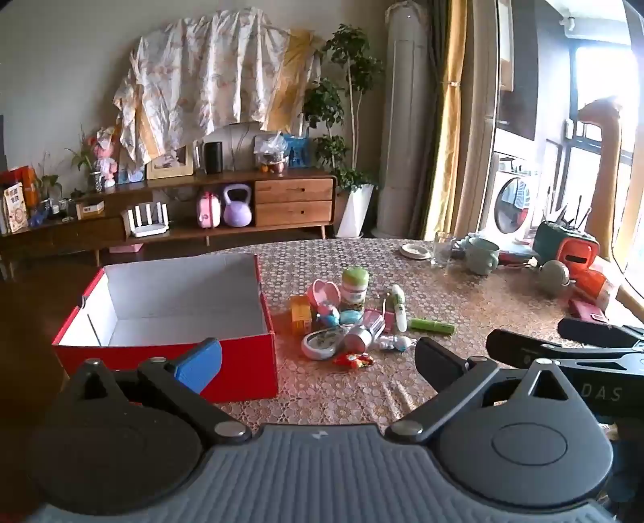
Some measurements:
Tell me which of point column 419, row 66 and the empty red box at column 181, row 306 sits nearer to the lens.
the empty red box at column 181, row 306
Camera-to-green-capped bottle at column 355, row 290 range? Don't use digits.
fifty centimetres
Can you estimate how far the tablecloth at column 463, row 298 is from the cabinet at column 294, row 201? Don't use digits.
one hundred forty-two centimetres
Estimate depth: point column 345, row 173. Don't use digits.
one hundred eighty-nine centimetres
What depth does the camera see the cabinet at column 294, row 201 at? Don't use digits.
one hundred eighty-five centimetres
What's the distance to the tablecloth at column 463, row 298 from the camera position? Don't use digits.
fifty-nine centimetres
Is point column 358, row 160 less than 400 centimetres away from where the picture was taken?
yes
